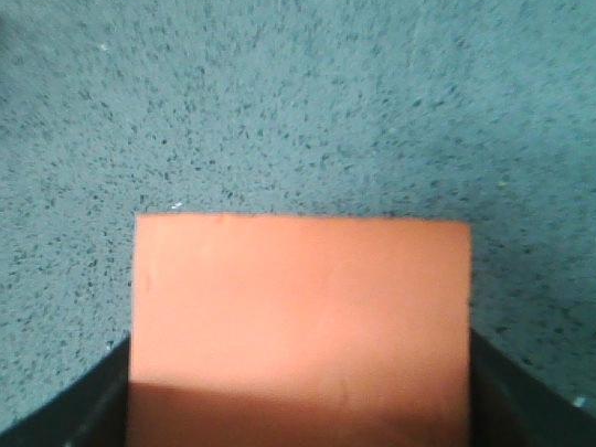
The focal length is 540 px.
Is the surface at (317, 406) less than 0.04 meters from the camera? no
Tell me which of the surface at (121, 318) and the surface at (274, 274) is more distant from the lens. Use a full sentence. As for the surface at (121, 318) and the surface at (274, 274), the farther away is the surface at (121, 318).
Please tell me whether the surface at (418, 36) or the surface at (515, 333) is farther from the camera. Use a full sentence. Of the pair the surface at (418, 36) and the surface at (515, 333), the one farther out is the surface at (418, 36).
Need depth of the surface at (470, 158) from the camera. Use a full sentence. Seen from the camera, the surface at (470, 158) lies at a depth of 0.232 meters.
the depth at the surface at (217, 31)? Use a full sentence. The distance between the camera and the surface at (217, 31) comes out to 0.266 meters.
